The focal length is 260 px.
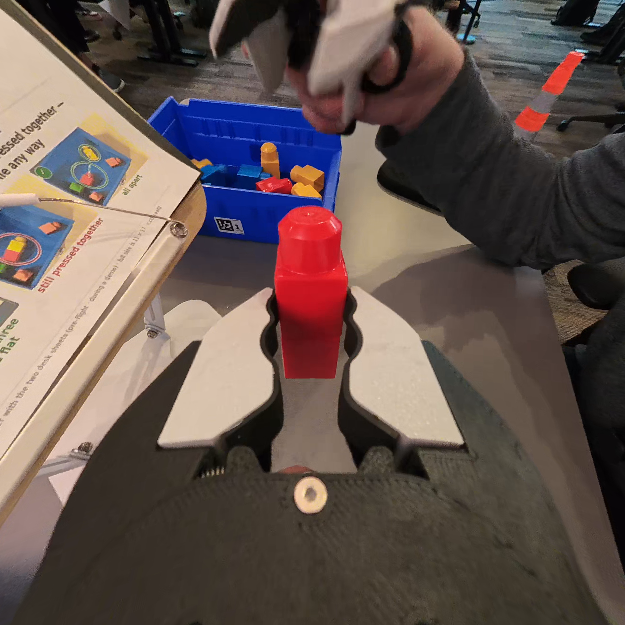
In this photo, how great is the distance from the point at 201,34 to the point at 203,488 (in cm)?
418.5

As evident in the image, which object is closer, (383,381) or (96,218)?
(383,381)

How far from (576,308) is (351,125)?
1600 mm

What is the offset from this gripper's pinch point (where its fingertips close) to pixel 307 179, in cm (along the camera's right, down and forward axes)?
(-0.8, -21.4, 30.0)

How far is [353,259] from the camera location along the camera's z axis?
408 mm

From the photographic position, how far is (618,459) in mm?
272

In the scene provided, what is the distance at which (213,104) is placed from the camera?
430mm

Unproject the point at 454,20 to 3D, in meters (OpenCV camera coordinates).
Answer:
(0.923, -1.891, 1.699)

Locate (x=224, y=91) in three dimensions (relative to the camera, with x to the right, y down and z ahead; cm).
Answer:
(-73.3, -183.0, 217.5)

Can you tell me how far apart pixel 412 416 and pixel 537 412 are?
34.6cm

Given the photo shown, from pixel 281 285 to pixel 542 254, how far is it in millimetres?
407

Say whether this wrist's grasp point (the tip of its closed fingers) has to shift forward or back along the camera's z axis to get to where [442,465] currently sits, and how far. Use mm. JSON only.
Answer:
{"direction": "back", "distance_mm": 85}

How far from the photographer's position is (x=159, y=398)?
0.072m

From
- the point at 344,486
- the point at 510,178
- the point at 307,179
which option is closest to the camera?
the point at 344,486

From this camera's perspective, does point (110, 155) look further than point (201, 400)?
Yes

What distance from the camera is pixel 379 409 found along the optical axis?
0.225 feet

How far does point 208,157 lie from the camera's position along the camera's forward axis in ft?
1.636

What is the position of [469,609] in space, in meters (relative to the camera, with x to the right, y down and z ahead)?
(0.022, 0.042, 0.037)

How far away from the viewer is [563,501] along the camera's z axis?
0.864 ft

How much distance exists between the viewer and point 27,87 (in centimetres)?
15.4

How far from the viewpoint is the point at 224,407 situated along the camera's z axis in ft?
0.226

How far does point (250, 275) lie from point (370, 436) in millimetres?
347

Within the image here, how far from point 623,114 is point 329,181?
10.209 feet

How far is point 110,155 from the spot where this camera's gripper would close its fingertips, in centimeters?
17.3

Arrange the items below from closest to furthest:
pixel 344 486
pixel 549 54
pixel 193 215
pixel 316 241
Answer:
pixel 344 486, pixel 316 241, pixel 193 215, pixel 549 54

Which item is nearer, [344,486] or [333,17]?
[344,486]

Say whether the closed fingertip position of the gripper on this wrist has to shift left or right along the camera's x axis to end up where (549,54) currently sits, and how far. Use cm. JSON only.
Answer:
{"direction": "right", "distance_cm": 253.6}
